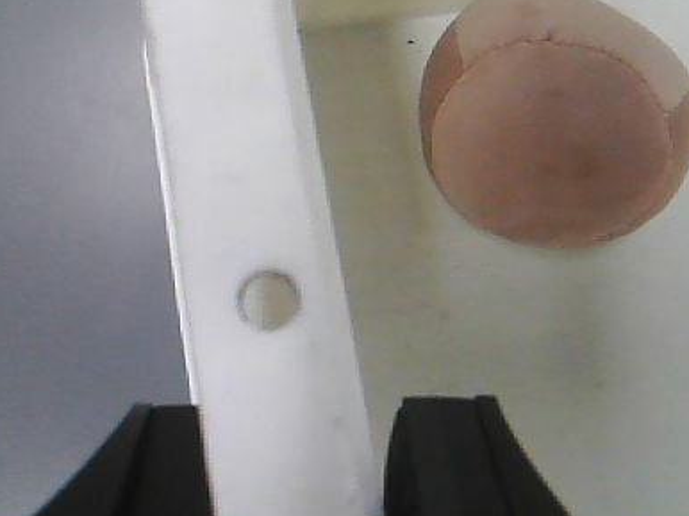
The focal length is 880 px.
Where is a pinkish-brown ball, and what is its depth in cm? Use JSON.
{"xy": [556, 106], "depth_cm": 29.1}
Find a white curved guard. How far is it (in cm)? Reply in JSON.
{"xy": [277, 393], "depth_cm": 9.0}
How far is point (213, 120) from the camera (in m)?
0.096
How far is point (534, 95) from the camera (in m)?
0.290
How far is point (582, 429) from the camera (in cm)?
30.8
